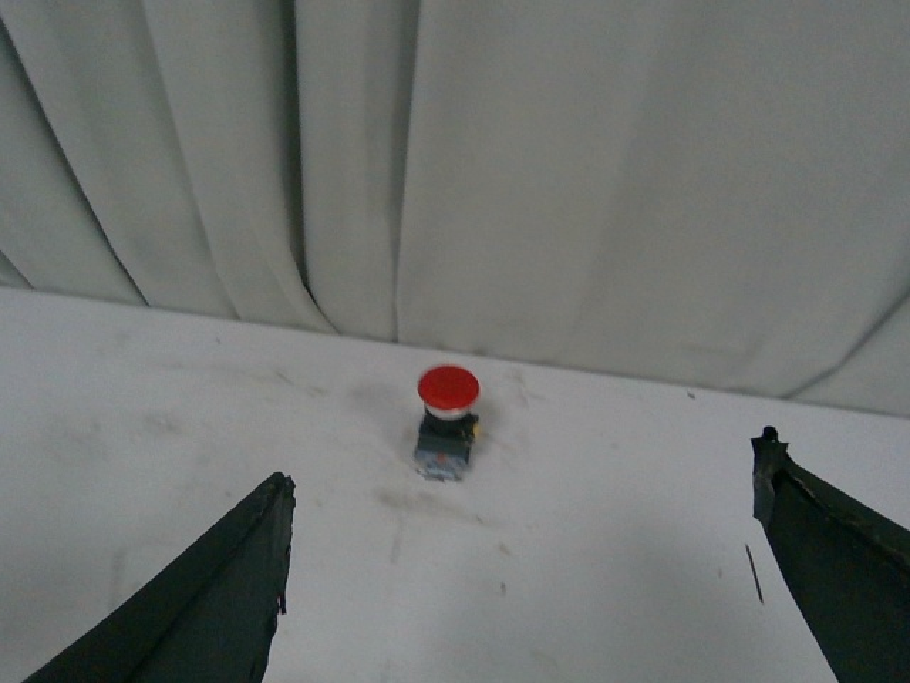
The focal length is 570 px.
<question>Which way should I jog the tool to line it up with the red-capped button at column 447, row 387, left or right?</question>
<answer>left</answer>
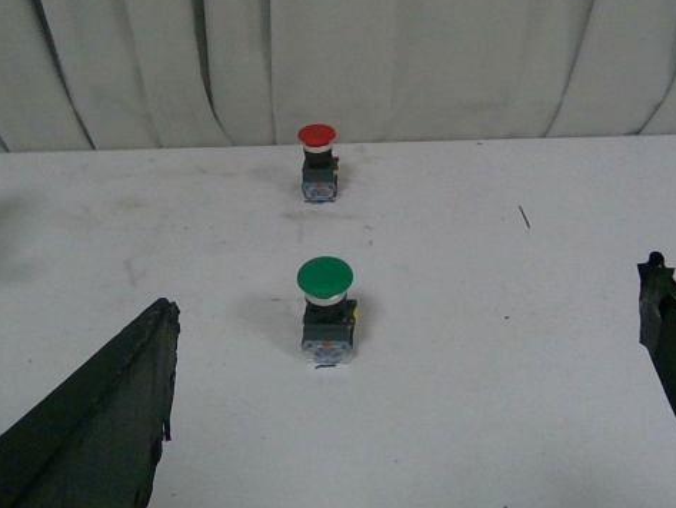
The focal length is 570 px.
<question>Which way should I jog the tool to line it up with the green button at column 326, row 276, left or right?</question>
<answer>left</answer>
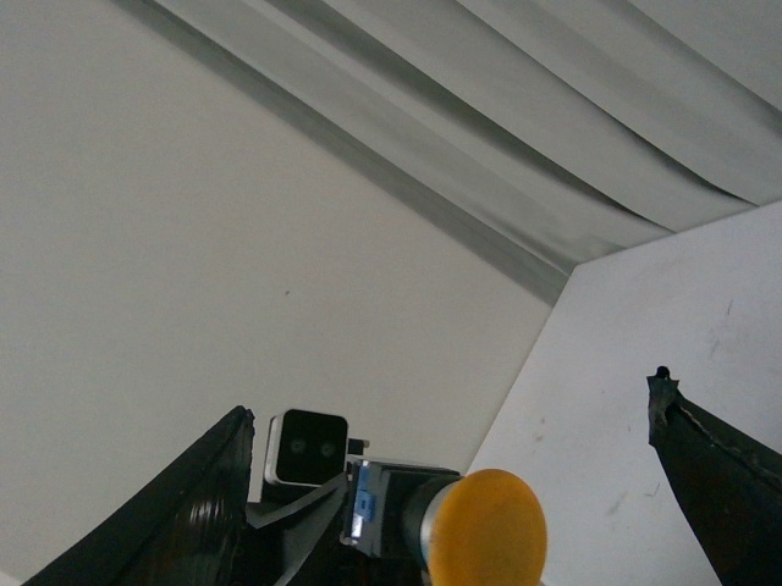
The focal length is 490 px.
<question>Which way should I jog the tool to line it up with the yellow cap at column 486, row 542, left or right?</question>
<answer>right</answer>
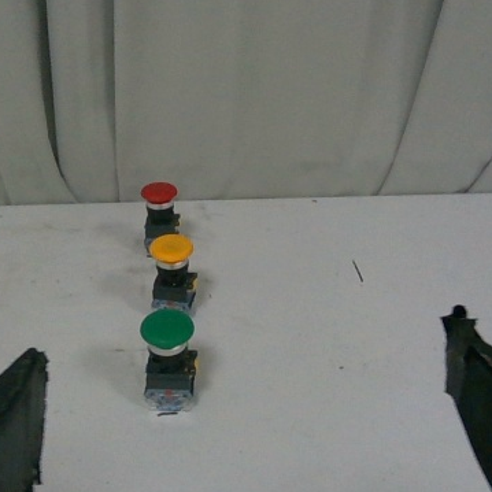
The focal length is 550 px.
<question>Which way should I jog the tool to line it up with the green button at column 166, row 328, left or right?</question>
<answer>left</answer>
